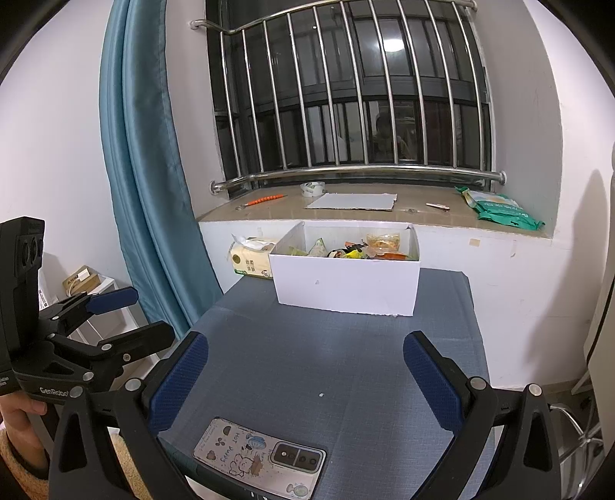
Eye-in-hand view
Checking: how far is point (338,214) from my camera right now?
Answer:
63.4 centimetres
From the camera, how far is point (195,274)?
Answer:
78.3 centimetres
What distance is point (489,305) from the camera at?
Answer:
52.6 centimetres
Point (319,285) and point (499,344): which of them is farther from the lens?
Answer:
point (499,344)
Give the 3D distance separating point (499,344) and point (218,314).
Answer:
87.7 centimetres
